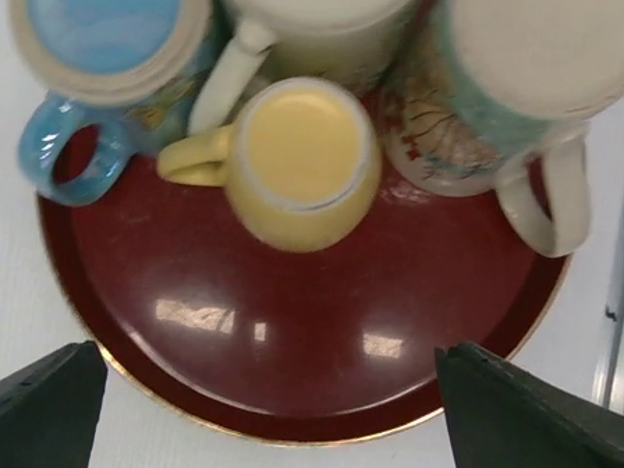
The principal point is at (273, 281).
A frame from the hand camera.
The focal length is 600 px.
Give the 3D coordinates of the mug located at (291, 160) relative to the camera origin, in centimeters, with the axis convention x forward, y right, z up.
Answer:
[25.0, 0.7, 5.0]
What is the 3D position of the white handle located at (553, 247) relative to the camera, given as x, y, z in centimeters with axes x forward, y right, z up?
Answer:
[31.0, 14.5, 1.8]
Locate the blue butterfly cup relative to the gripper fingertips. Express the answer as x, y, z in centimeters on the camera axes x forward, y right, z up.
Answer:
[9.1, -6.1, 11.5]
